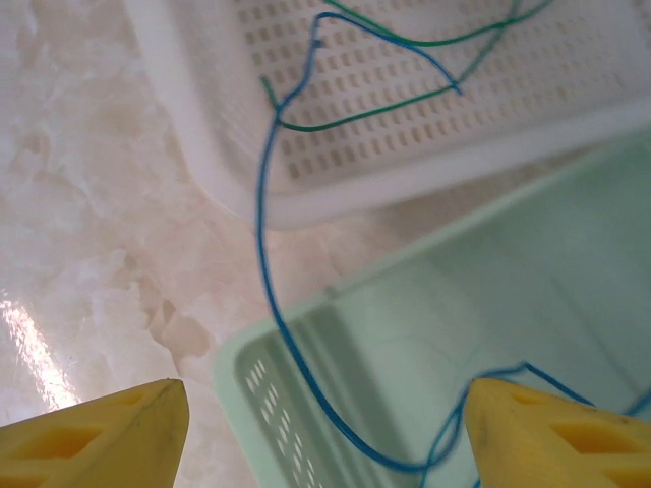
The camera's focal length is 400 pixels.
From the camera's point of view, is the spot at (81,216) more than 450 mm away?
no
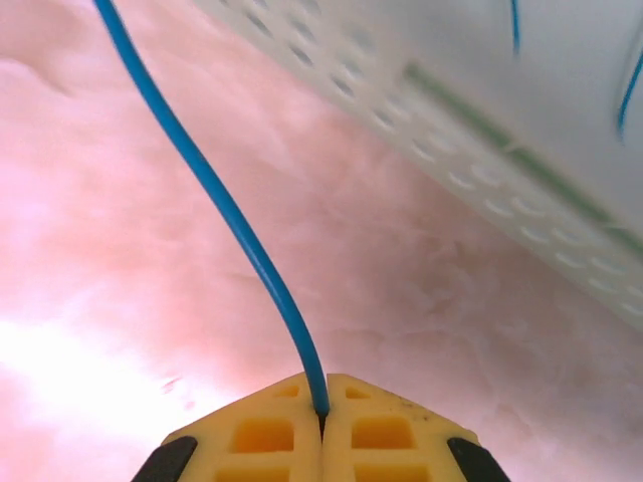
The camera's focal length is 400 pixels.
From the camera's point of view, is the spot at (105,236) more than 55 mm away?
yes
